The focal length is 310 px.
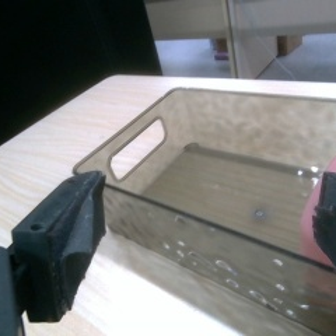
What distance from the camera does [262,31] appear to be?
5.210 ft

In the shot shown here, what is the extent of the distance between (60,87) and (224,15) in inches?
37.35

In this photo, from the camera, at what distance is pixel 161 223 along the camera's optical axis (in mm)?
212

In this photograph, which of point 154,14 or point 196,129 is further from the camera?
point 154,14

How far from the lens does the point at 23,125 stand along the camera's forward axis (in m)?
1.170

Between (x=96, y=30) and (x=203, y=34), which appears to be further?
(x=203, y=34)

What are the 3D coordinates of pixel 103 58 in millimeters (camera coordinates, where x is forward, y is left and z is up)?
(1453, 307, 521)

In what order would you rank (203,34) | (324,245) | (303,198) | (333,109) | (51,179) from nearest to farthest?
(324,245)
(333,109)
(303,198)
(51,179)
(203,34)

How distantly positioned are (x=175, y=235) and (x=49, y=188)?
237 mm

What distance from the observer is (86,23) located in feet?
4.372

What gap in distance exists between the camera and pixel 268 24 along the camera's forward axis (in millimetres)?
1548

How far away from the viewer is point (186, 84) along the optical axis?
0.535m

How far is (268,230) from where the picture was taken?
252 millimetres

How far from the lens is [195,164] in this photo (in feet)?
1.141

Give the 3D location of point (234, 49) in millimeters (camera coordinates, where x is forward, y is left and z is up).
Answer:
(1692, -375, 665)

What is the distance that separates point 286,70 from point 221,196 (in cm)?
193.0

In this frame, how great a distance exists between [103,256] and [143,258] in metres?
0.041
